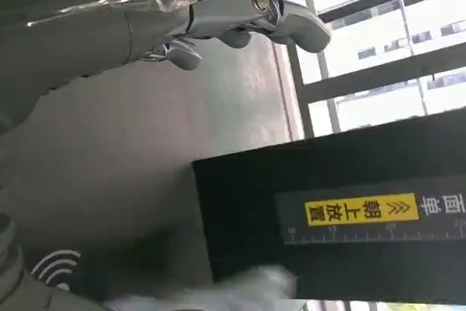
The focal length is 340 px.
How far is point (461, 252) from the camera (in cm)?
26.0
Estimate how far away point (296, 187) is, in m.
0.32
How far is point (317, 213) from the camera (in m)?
0.31
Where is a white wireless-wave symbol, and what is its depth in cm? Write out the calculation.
Position in the image: (57, 269)
Endpoints: (40, 260), (75, 273)
Apparent size = sqrt((75 - 40)^2 + (273 - 260)^2) = 37 px
True size: about 2.6 cm
Depth = focal length * true size / apparent size = 340 * 2.6 / 37 = 23.9 cm
